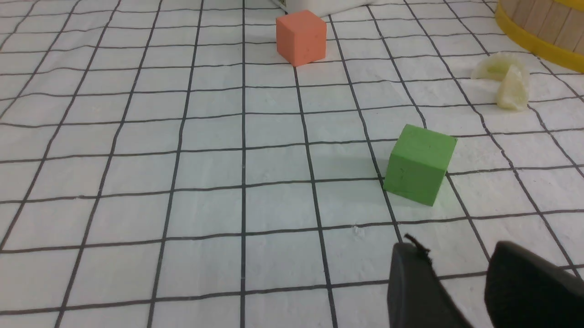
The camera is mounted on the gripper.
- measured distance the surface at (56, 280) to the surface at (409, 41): 38.1 centimeters.
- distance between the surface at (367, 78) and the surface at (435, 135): 13.2 centimeters.
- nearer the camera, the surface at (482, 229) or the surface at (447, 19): The surface at (482, 229).
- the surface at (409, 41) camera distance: 43.5 centimeters.
